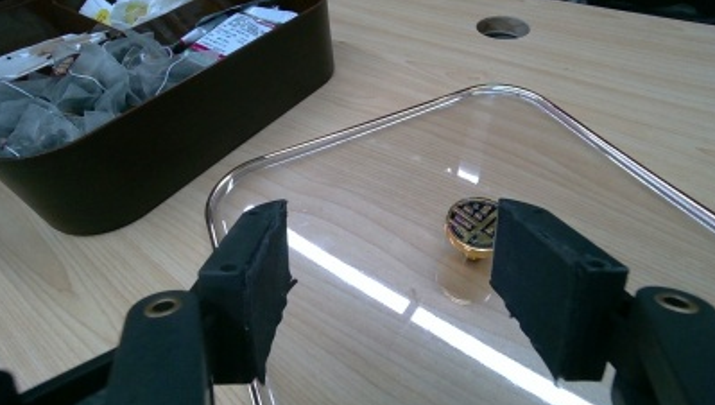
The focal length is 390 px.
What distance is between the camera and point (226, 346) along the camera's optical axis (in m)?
0.07

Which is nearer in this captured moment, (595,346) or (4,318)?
(595,346)

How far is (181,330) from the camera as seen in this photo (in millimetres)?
61

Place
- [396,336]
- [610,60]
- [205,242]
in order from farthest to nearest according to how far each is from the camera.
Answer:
[610,60]
[205,242]
[396,336]

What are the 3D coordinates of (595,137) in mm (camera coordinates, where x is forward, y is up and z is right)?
(263, 45, 162)

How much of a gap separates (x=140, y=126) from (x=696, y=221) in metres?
0.32

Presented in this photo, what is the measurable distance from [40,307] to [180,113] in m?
0.13

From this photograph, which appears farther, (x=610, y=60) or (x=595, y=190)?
(x=610, y=60)

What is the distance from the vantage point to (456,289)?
0.20m

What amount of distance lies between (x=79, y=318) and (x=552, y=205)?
0.27 metres

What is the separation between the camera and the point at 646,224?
0.710ft

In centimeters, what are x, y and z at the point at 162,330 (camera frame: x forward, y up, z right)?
(6.1, -2.0, -3.1)

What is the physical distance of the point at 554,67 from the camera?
326 mm

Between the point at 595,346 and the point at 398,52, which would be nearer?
the point at 595,346

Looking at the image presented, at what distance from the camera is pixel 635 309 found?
6.6cm

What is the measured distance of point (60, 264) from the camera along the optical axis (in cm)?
22.3

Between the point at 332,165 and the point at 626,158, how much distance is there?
0.626ft

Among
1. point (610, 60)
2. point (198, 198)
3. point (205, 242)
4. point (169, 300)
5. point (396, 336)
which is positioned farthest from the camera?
point (610, 60)

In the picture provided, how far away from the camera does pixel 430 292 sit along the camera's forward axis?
197mm

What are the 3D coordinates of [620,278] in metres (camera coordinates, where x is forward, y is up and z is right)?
(0.069, -0.014, 0.047)

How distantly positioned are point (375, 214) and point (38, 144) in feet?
0.62

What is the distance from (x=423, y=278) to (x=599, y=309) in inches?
5.25

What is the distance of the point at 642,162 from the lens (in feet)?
0.82
